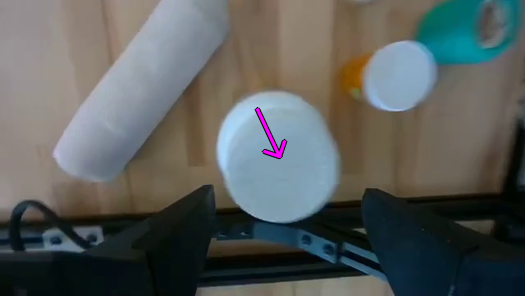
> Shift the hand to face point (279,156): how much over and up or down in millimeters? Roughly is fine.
Left: 4 mm, up: 16 mm
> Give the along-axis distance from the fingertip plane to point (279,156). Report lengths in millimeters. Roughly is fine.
~5 mm
